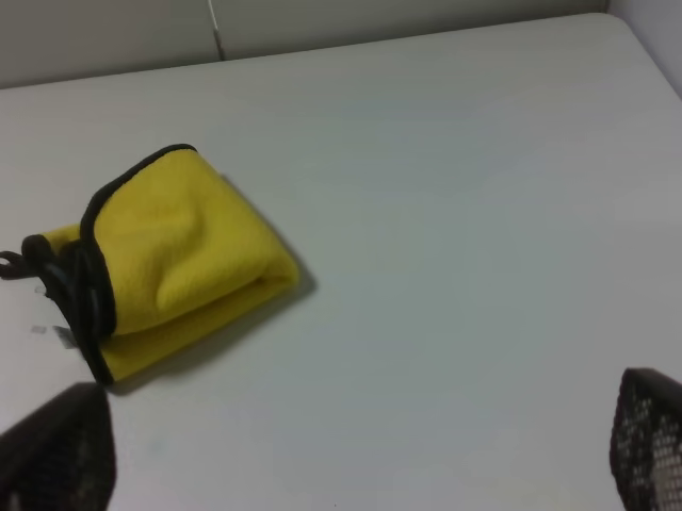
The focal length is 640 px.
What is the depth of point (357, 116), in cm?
56.8
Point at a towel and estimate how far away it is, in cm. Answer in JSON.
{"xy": [176, 261], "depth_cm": 41.2}
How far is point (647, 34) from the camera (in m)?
0.60
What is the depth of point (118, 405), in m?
0.41
